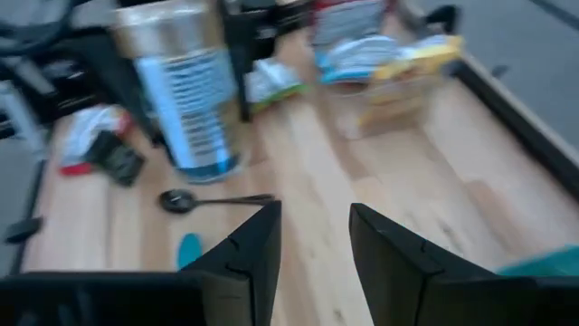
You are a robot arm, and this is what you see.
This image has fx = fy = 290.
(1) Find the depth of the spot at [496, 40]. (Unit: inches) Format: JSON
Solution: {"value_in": 63.9}
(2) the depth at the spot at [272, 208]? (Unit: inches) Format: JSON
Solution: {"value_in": 3.9}
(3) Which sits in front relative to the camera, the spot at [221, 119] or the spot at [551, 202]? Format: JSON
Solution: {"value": "spot at [221, 119]"}
